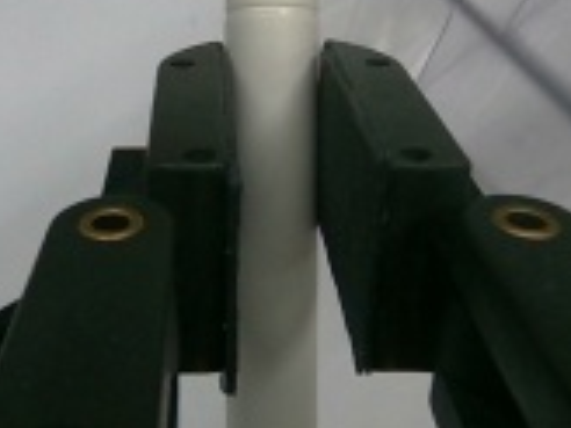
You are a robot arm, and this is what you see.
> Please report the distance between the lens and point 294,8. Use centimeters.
around 9.4 centimeters
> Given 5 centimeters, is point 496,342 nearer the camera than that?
nope
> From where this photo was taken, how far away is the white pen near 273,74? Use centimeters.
around 9.5 centimeters
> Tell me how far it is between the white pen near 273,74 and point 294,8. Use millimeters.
around 9 millimeters
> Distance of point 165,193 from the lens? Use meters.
around 0.077 meters
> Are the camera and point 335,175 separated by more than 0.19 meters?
nope
